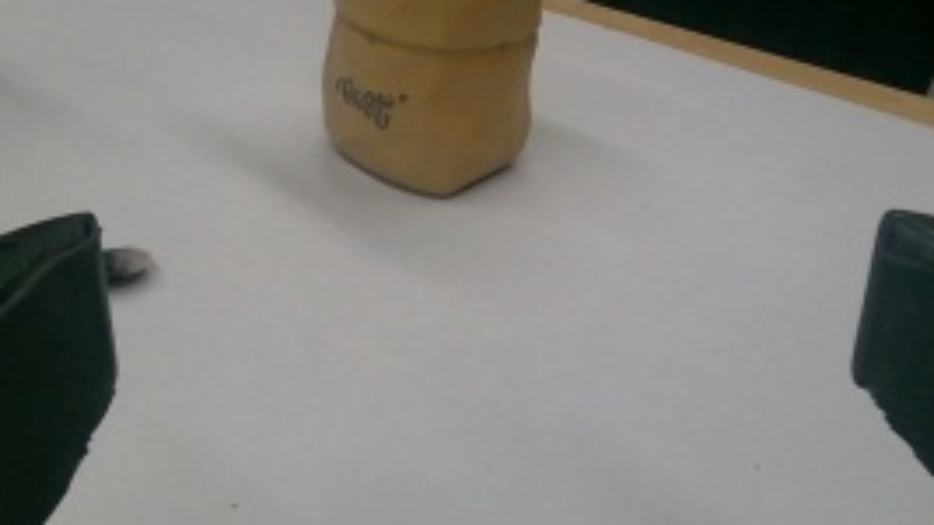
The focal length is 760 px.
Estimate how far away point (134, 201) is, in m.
0.280
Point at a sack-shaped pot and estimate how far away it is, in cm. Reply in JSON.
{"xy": [432, 54], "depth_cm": 26.1}
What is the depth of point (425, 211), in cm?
28.3
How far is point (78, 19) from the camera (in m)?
0.451
